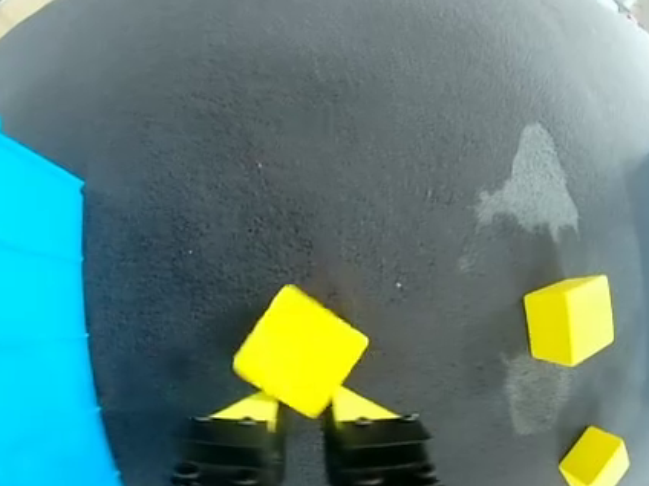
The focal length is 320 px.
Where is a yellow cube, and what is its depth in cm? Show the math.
Position in the image: (302, 347)
Edge pixels: (255, 323), (342, 384)
Span in the image = √((342 - 255)² + (384 - 323)²) = 106 px
True span ≈ 3.5 cm
Distance = focal length × true span / span in the image = 320 × 3.5 / 106 = 10.6 cm
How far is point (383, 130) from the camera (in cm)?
12.8
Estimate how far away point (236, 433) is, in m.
0.085
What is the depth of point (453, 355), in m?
0.118
